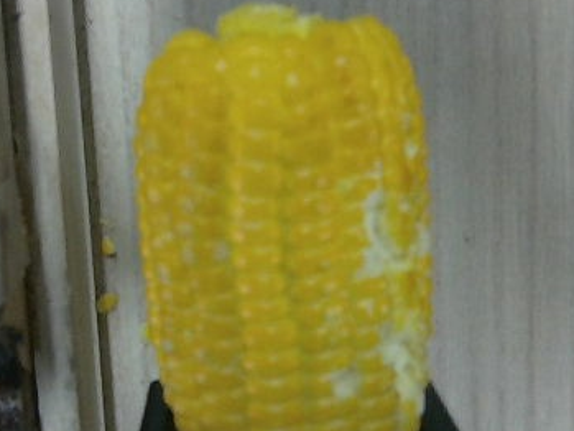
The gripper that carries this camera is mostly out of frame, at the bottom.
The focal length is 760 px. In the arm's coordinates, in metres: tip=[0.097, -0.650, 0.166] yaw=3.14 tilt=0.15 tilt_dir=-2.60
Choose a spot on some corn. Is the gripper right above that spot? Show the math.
Corn: pixel (285, 196)
Spot straight below the gripper: (289, 422)
Gap right in the picture ≈ -0.005 m
Gap up in the picture ≈ 0.051 m
Picture right, in the arm's axes = (cos(yaw), sin(yaw)) = (cos(3.14), sin(3.14)) = (-1.000, 0.002)
Picture up, in the arm's axes = (-sin(yaw), cos(yaw)) = (-0.002, -1.000)
Move = gap right × picture right + gap up × picture up = -0.005 × (-1.000, 0.002) + 0.051 × (-0.002, -1.000) = (0.005, -0.051) m
Target = tip + move = (0.097, -0.650) + (0.005, -0.051) = (0.102, -0.701) m
Length of the move = √(0.005² + (-0.051)²) = 0.051 m
Lined up (within 0.02 m)? 0.051 ≥ 0.02, so no
